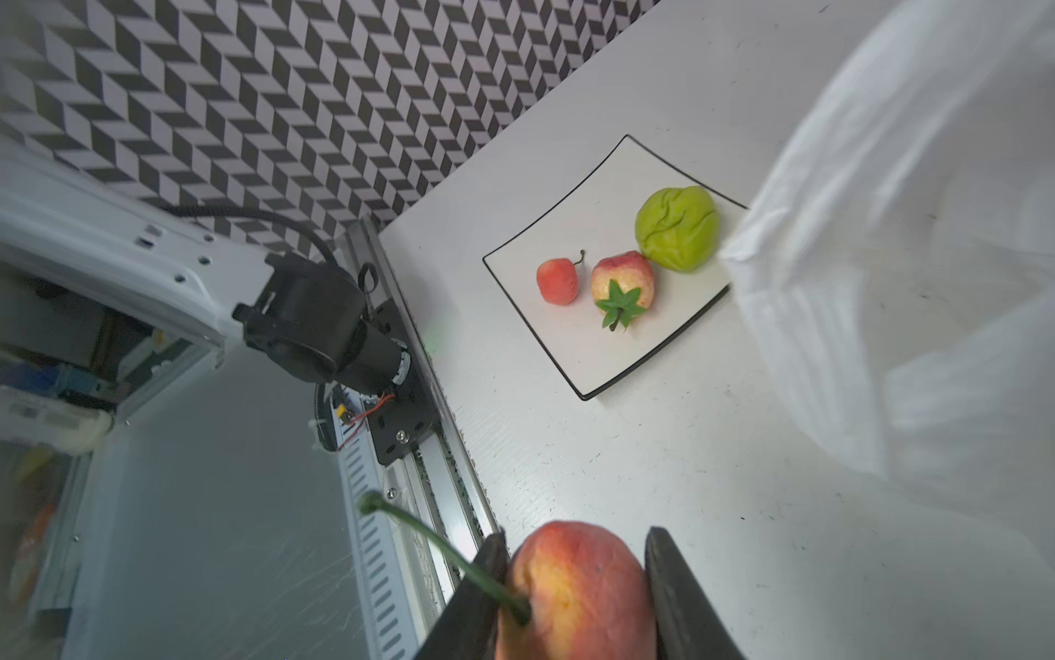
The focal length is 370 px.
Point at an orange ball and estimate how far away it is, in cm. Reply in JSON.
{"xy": [559, 279], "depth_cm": 35.0}
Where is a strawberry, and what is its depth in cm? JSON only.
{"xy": [622, 279], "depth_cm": 31.4}
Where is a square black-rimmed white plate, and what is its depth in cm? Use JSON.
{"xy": [570, 347], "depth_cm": 34.6}
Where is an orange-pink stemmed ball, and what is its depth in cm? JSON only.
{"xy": [575, 589], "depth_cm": 7.0}
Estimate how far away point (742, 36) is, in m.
0.459
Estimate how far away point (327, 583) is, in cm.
32.5
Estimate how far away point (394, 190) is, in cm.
60.8
